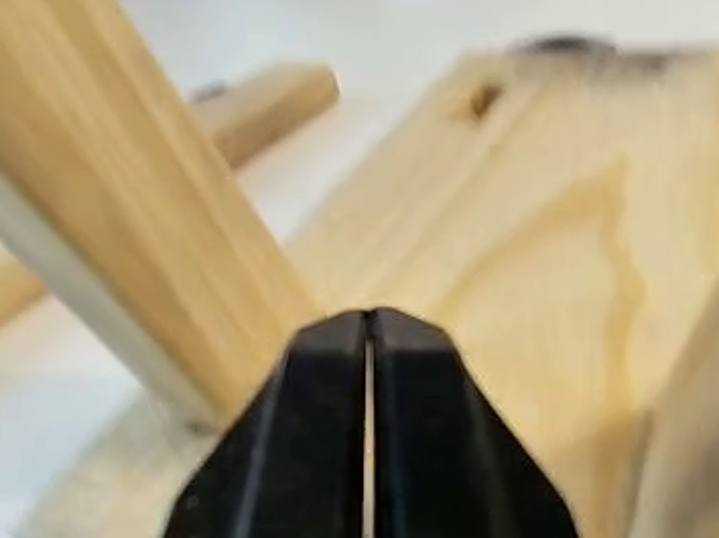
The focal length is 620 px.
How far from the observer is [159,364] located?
4.82 inches

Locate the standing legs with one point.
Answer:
[1, 53]

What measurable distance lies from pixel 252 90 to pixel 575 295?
22.5cm

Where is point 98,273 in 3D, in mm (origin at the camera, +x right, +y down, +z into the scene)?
(-46, 1, 108)

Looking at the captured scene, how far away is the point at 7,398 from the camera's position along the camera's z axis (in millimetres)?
190

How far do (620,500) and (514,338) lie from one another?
0.141ft

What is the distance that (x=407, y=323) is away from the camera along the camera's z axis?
8.4cm

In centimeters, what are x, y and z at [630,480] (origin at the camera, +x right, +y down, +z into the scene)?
(4.8, 3.7, 10.8)

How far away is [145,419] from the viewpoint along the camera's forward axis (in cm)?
14.4

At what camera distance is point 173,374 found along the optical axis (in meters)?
0.123

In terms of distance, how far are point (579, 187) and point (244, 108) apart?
177 millimetres

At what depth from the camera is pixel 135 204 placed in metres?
0.111

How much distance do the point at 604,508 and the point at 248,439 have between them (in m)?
0.070

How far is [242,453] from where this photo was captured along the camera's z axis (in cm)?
6.5

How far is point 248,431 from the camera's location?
0.067 meters
